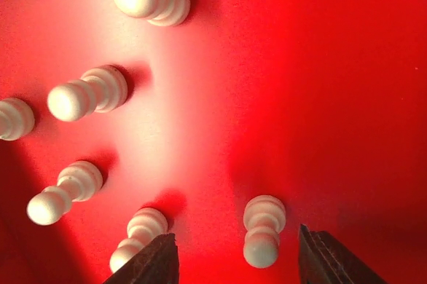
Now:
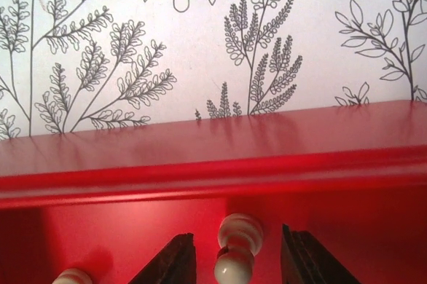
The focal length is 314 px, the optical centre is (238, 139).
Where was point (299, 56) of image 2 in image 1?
out of view
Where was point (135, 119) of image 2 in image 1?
out of view
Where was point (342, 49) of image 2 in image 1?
out of view
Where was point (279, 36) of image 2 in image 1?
out of view
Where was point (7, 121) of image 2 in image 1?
out of view
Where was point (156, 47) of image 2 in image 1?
out of view
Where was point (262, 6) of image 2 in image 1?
out of view
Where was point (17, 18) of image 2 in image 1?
out of view
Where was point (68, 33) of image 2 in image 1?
out of view
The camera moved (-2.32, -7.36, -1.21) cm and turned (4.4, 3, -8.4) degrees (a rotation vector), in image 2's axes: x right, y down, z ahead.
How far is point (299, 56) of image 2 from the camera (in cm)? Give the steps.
Match in image 1: out of view, so can't triangulate
Estimated depth ≈ 10.2 cm
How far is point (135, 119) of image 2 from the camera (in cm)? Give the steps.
Match in image 1: out of view, so can't triangulate
Estimated depth ≈ 11.4 cm
